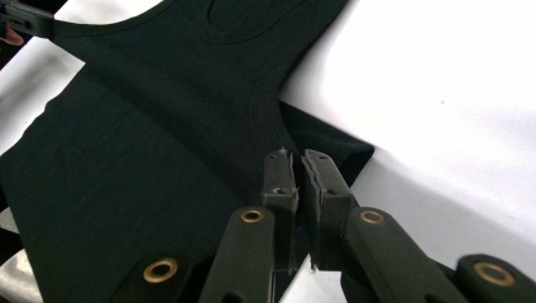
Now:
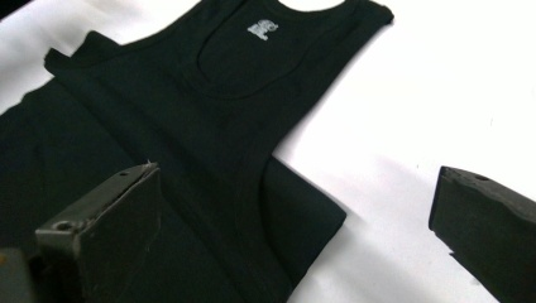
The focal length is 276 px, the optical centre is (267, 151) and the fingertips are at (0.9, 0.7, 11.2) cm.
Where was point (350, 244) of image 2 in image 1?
[381, 174]
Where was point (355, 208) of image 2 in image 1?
[379, 145]
